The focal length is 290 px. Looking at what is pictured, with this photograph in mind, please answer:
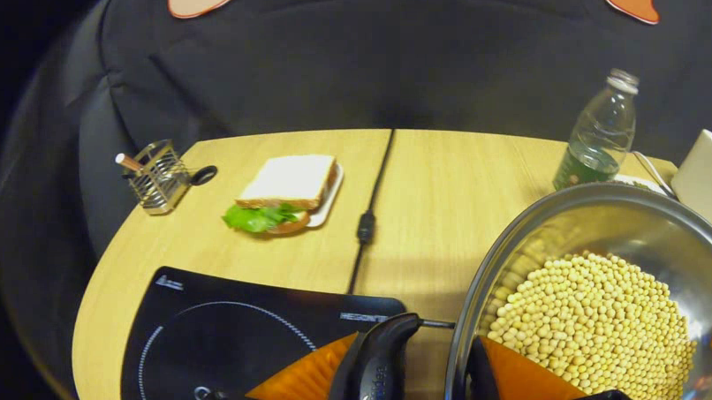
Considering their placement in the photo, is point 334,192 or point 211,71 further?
point 211,71

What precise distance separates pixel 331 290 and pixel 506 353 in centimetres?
18.3

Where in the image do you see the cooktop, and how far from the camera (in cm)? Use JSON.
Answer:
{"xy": [219, 349], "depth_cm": 17.8}

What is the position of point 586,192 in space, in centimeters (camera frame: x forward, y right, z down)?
(14.0, 14.9, -0.9)

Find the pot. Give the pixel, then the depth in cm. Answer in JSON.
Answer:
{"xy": [609, 322], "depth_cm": 11.9}

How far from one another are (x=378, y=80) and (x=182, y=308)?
0.480m

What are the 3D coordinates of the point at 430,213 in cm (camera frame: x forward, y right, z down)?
(32.0, 8.7, 1.7)

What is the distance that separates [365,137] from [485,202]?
0.849 feet

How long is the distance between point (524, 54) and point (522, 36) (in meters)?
0.038

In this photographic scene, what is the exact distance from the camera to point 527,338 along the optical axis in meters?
0.131

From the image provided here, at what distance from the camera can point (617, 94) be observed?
15.5 centimetres

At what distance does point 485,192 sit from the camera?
336 millimetres

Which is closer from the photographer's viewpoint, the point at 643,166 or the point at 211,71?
the point at 643,166

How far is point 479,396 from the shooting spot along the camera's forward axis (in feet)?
0.240

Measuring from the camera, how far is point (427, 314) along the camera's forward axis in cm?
22.0

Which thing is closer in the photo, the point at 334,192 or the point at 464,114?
the point at 334,192

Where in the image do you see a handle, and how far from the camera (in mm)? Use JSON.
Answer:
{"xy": [379, 384], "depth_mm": 88}

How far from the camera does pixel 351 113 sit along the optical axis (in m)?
0.523

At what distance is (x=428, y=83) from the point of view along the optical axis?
17.71 inches

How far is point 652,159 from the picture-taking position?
1.139 feet
